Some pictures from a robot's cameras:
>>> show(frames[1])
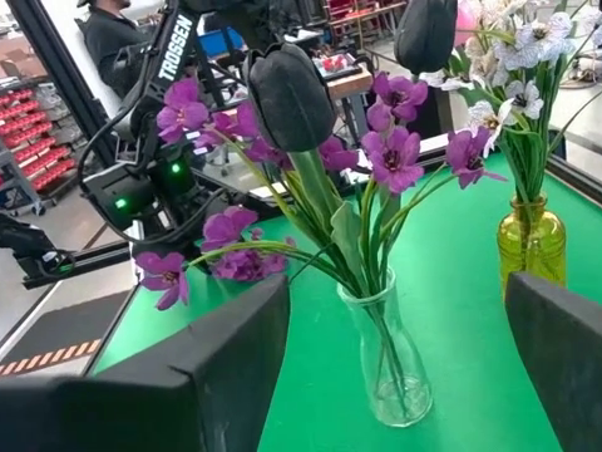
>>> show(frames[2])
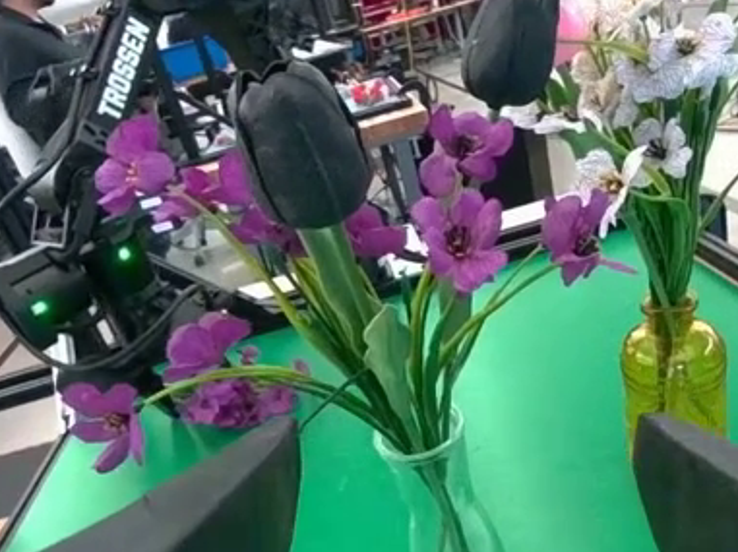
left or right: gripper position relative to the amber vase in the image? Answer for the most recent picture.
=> Left.
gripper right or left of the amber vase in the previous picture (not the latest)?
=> Left.
